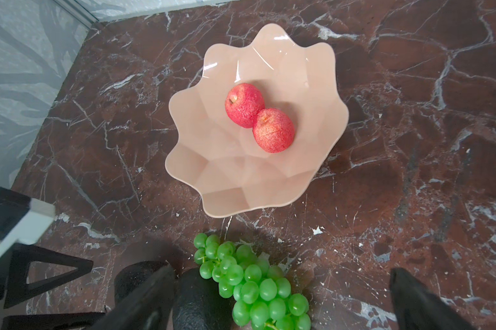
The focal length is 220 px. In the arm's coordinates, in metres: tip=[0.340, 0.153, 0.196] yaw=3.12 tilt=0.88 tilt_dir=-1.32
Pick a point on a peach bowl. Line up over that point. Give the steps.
Peach bowl: pixel (243, 179)
Where the gripper would land: (330, 255)
Error right in the picture ≈ -0.112 m
Error up in the picture ≈ 0.092 m
Picture right, in the arm's axes = (cos(yaw), sin(yaw)) = (cos(3.12), sin(3.12)) = (-1.000, 0.022)
Picture up, in the arm's axes = (-sin(yaw), cos(yaw)) = (-0.022, -1.000)
Move = error right × picture right + error up × picture up = -0.112 × (-1.000, 0.022) + 0.092 × (-0.022, -1.000) = (0.110, -0.094) m
Target = tip + move = (0.340, 0.153) + (0.110, -0.094) = (0.450, 0.059) m
Distance to move = √(0.110² + (-0.094)²) = 0.145 m
Lined up already (within 0.02 m)? 0.145 ≥ 0.02, so no
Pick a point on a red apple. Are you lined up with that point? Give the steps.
Red apple: pixel (272, 128)
Where the gripper would land: (330, 255)
Error right in the picture ≈ -0.055 m
Error up in the picture ≈ 0.141 m
Picture right, in the arm's axes = (cos(yaw), sin(yaw)) = (cos(3.12), sin(3.12)) = (-1.000, 0.022)
Picture up, in the arm's axes = (-sin(yaw), cos(yaw)) = (-0.022, -1.000)
Move = error right × picture right + error up × picture up = -0.055 × (-1.000, 0.022) + 0.141 × (-0.022, -1.000) = (0.052, -0.142) m
Target = tip + move = (0.340, 0.153) + (0.052, -0.142) = (0.392, 0.011) m
Distance to move = √(0.052² + (-0.142)²) = 0.151 m
Lined up (within 0.02 m)? 0.151 ≥ 0.02, so no
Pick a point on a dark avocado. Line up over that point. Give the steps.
Dark avocado: pixel (202, 310)
Where the gripper would land: (330, 255)
Error right in the picture ≈ -0.136 m
Error up in the picture ≈ -0.051 m
Picture right, in the arm's axes = (cos(yaw), sin(yaw)) = (cos(3.12), sin(3.12)) = (-1.000, 0.022)
Picture up, in the arm's axes = (-sin(yaw), cos(yaw)) = (-0.022, -1.000)
Move = error right × picture right + error up × picture up = -0.136 × (-1.000, 0.022) + (-0.051) × (-0.022, -1.000) = (0.137, 0.048) m
Target = tip + move = (0.340, 0.153) + (0.137, 0.048) = (0.477, 0.201) m
Distance to move = √(0.137² + 0.048²) = 0.145 m
Lined up already (within 0.02 m)? 0.145 ≥ 0.02, so no
